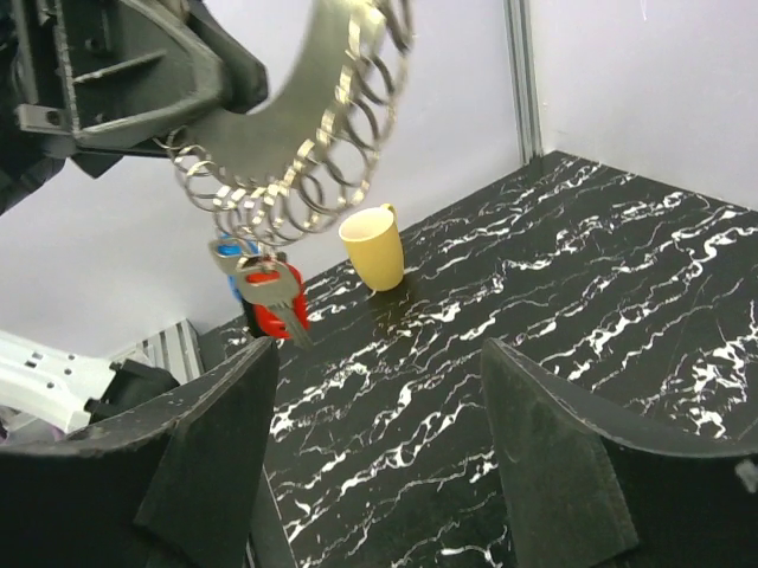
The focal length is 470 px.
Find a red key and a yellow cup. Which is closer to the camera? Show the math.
Red key: pixel (281, 303), depth ~ 19.9 cm
Yellow cup: pixel (373, 245), depth ~ 63.1 cm
Depths: 19.9 < 63.1
Closer: red key
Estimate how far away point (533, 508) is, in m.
0.10
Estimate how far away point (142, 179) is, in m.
0.66
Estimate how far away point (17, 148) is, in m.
0.27
